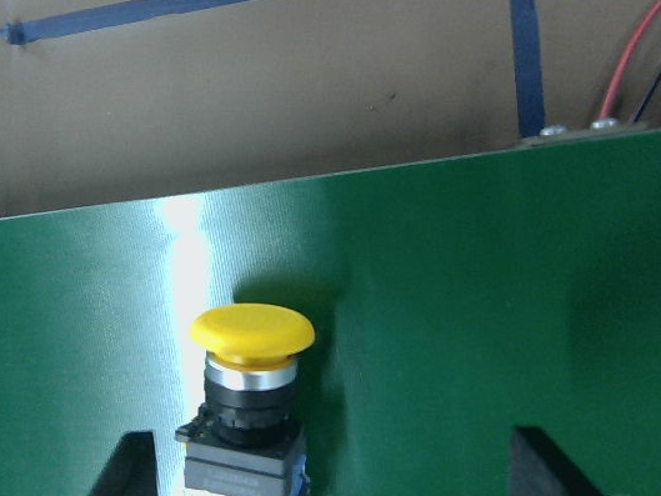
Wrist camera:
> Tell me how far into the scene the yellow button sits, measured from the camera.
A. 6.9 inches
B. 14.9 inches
A.
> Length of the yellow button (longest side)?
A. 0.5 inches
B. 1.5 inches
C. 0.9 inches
B.
